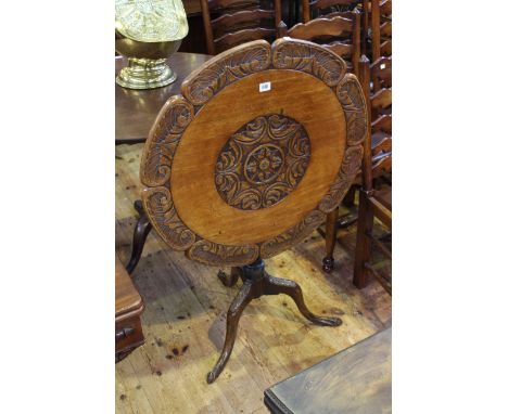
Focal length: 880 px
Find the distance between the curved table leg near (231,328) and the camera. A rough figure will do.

2.92 m

